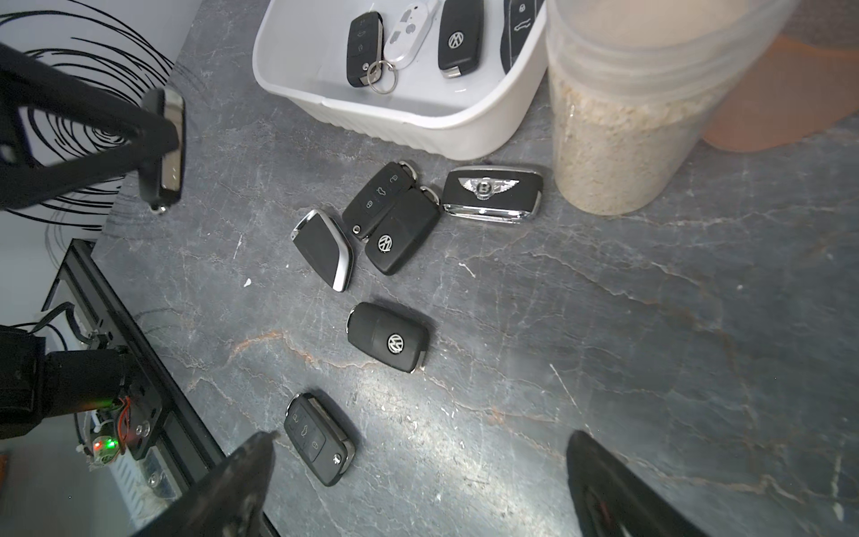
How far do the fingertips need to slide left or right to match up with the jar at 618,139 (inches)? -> 2.9 in right
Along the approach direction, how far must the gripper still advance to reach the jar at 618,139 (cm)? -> 5.8 cm
